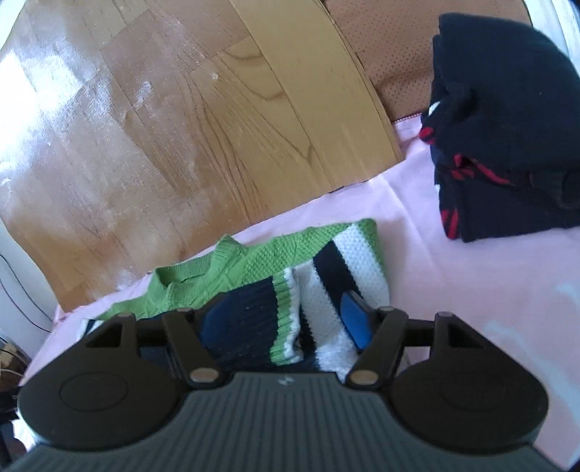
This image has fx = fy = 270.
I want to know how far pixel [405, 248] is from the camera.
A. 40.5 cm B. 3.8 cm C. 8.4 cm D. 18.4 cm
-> D
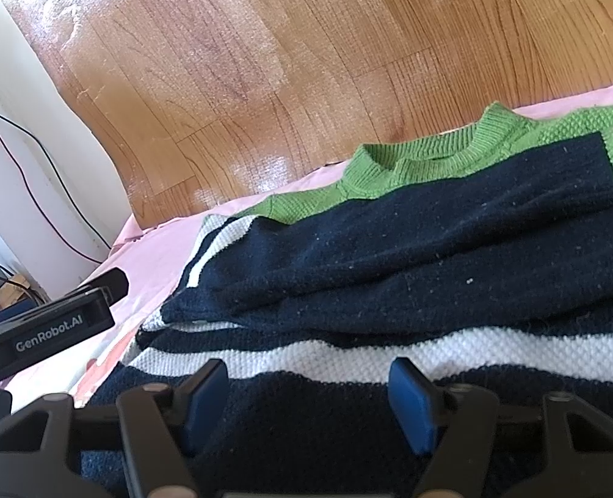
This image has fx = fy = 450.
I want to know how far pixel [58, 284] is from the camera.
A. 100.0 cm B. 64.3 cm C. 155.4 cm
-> B
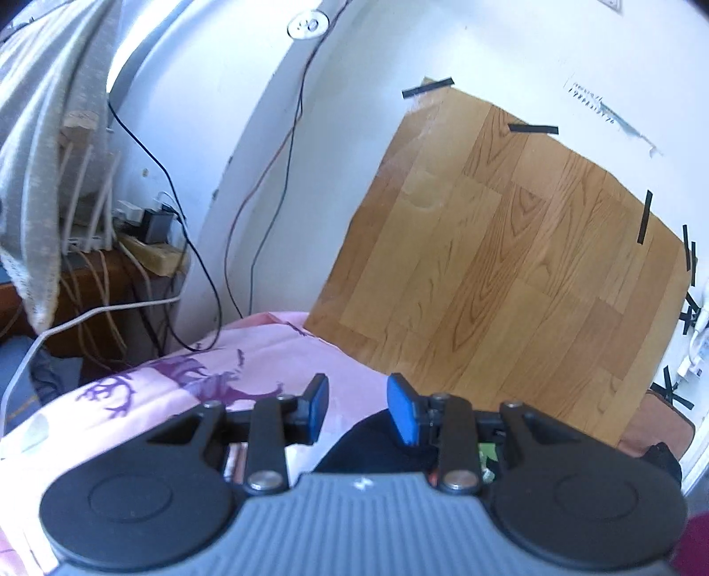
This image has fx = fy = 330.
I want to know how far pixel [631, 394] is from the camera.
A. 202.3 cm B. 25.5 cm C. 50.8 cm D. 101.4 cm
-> C
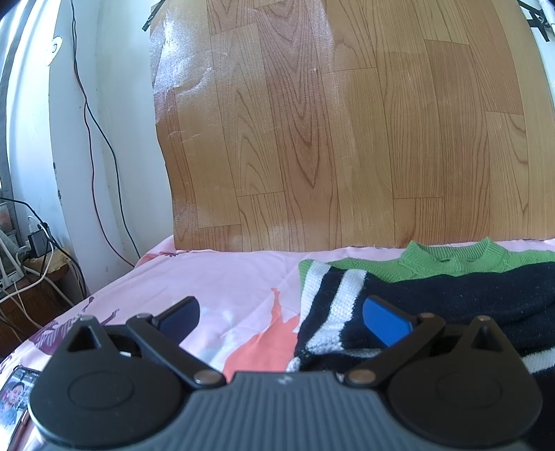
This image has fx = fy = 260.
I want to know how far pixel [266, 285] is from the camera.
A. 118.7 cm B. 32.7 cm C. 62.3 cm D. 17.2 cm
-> B
